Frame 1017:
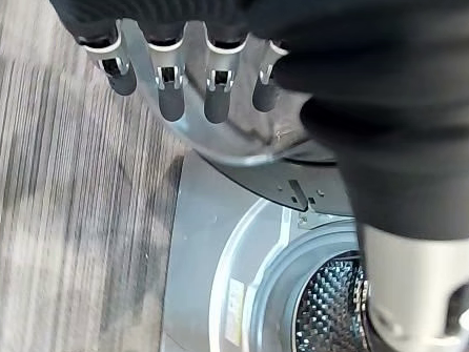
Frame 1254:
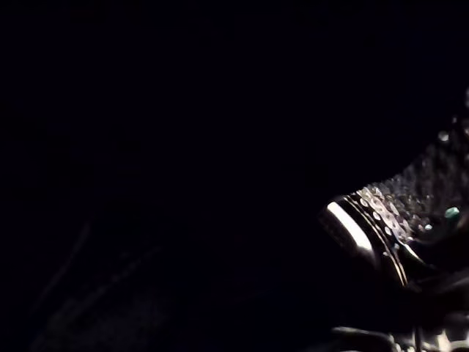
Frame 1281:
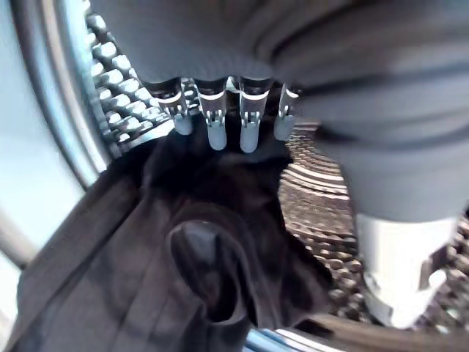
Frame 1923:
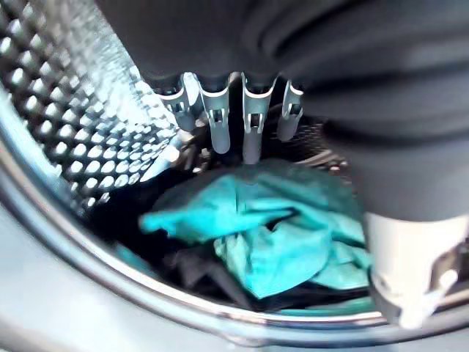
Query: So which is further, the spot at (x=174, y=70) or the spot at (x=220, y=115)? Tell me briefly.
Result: Farther: the spot at (x=220, y=115)
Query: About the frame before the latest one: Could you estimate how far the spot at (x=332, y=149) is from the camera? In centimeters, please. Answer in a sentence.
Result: It's about 5.6 cm away.
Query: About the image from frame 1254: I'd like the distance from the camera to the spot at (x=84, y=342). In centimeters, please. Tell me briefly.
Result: About 10.7 cm from the camera.
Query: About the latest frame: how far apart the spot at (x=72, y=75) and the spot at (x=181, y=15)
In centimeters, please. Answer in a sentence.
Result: I'd say 9.1 cm.
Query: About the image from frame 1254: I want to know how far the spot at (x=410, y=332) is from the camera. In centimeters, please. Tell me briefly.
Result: Around 11.4 cm.
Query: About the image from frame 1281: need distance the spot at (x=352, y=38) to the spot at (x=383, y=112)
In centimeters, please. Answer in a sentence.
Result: The distance is about 1.5 cm.
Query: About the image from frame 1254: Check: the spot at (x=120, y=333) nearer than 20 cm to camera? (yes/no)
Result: Yes
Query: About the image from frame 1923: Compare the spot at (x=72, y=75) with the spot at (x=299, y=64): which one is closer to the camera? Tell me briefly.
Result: The spot at (x=299, y=64).
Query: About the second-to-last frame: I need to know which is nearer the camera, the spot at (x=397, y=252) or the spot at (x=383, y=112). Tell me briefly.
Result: The spot at (x=383, y=112), by the look of it.
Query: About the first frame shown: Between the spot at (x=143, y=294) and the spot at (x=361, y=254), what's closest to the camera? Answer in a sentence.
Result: The spot at (x=361, y=254) sits closer.
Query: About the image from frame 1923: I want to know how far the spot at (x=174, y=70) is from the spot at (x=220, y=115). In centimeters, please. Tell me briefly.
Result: Around 5.2 cm.
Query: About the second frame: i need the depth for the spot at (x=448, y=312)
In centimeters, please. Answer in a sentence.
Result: The camera is 11.5 cm from the spot at (x=448, y=312).
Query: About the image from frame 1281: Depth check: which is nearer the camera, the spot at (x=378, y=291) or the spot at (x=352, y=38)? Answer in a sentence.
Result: The spot at (x=352, y=38) is closer to the camera.
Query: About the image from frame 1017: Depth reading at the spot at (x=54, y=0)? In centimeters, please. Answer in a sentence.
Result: The camera is 8.0 cm from the spot at (x=54, y=0).
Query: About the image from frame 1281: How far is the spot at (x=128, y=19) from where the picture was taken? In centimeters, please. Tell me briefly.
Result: Estimated at 4.6 cm.
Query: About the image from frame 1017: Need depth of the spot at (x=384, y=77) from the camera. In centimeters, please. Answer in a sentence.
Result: The spot at (x=384, y=77) sits about 5.7 cm away.
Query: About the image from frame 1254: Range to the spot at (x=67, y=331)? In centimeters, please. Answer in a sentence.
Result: It's roughly 10.6 cm from the lens.
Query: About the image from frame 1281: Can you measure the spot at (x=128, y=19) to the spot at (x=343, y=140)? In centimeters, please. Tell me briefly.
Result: Best guess: 5.3 cm.
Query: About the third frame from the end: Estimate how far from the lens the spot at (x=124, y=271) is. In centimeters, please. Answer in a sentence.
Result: It's about 12.8 cm away.
